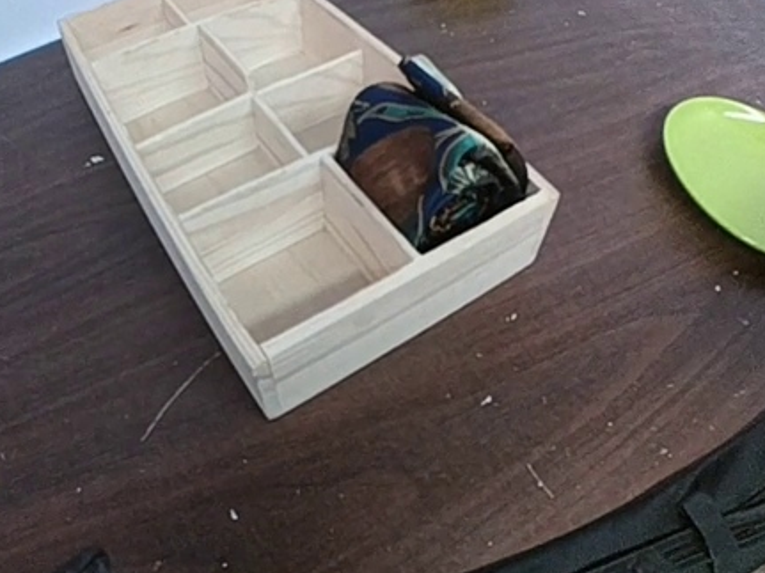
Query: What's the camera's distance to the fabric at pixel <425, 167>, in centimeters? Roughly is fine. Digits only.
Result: 24
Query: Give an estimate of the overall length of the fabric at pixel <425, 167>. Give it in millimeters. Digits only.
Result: 79
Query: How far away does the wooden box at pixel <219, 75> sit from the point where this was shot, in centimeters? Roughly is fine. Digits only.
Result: 35
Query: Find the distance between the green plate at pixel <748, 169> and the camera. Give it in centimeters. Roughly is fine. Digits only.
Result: 36
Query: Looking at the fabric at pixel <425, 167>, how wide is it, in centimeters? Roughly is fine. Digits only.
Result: 5
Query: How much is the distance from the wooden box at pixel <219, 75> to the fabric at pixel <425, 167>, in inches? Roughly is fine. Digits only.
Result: 7
